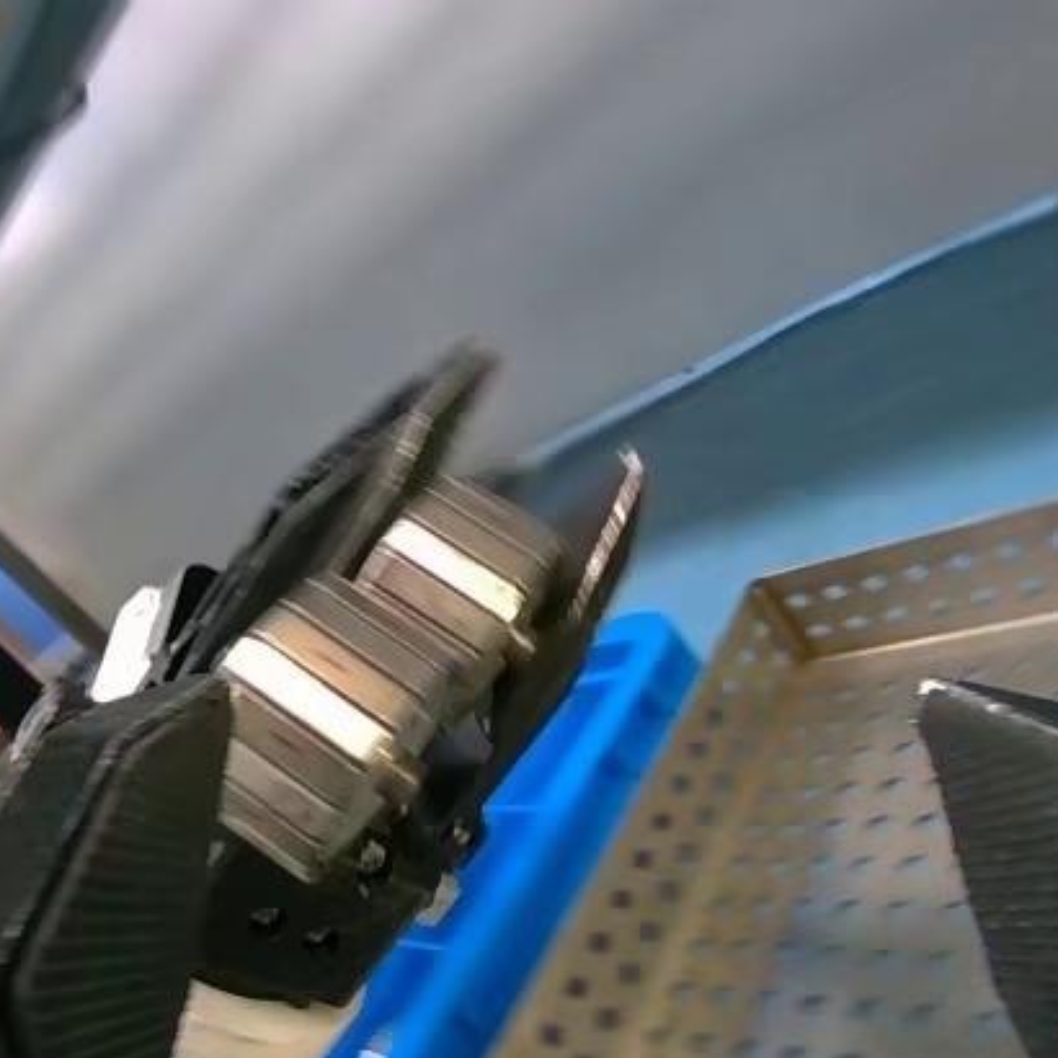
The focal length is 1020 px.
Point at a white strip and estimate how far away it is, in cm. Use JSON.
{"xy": [409, 540], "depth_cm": 13.8}
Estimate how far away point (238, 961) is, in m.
0.148
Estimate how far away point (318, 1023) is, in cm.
16.1
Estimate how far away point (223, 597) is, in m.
0.147
